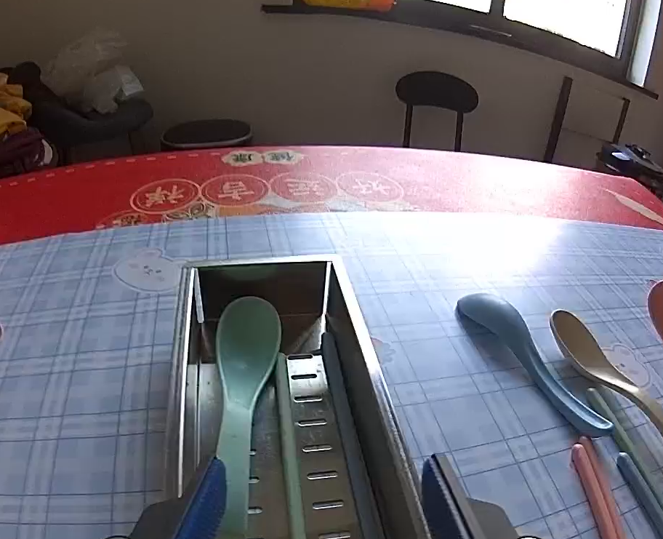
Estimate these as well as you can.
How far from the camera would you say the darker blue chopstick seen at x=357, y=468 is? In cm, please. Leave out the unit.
19.6
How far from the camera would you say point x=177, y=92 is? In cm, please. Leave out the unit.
112.2
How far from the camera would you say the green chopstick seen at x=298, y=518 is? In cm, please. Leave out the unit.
17.2
